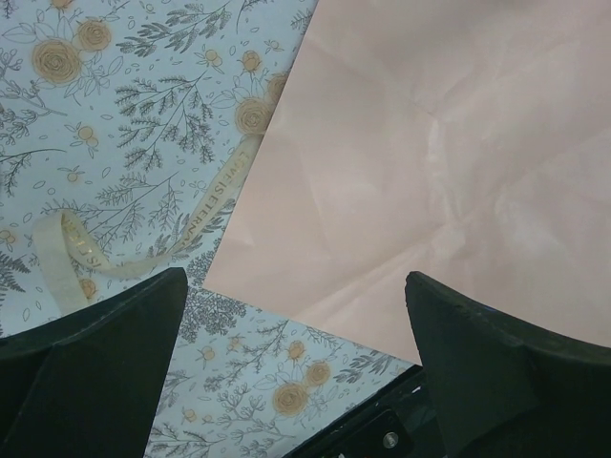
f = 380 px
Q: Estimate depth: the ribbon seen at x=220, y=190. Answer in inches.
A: 14.6 inches
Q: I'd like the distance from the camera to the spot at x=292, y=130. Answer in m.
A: 0.385 meters
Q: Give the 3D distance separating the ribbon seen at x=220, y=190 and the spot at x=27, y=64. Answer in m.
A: 0.200 meters
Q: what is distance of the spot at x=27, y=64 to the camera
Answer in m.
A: 0.328 meters
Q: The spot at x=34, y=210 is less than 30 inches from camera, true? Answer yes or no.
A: Yes
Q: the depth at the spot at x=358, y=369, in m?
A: 0.429 meters
